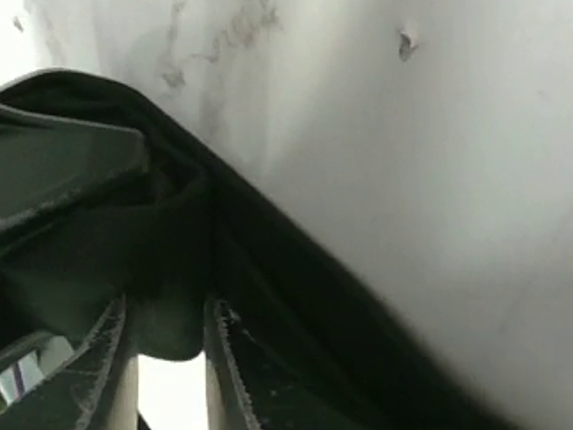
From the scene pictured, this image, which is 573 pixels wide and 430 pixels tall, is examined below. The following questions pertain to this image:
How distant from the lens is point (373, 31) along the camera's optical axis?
94 millimetres

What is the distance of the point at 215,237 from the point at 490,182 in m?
0.073

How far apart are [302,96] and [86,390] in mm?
56

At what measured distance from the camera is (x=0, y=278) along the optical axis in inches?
5.73

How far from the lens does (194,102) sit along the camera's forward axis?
0.141 meters

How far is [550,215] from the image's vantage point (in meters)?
0.085

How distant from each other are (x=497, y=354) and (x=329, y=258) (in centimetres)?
3.5

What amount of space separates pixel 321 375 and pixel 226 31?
66mm

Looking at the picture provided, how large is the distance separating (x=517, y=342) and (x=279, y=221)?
4.9cm

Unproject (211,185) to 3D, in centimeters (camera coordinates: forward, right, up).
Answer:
(14.5, -1.6, 0.6)

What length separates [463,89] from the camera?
8.7 cm

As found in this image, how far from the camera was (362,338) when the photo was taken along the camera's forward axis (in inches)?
4.90

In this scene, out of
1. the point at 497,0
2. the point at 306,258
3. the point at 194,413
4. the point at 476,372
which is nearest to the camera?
the point at 497,0

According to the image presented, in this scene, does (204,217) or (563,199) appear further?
(204,217)

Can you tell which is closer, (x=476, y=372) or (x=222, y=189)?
(x=476, y=372)

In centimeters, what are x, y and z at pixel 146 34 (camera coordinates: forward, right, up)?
(14.5, -3.0, 3.8)

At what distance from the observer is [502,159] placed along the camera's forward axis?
86mm

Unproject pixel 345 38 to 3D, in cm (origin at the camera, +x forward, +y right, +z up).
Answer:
(9.9, 0.8, 2.5)

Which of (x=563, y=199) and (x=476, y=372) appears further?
(x=476, y=372)

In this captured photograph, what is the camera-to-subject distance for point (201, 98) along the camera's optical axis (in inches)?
5.45

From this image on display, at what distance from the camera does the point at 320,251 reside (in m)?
0.127

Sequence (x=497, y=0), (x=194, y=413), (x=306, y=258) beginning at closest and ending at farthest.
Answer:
(x=497, y=0), (x=306, y=258), (x=194, y=413)

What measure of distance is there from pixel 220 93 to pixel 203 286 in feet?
0.149
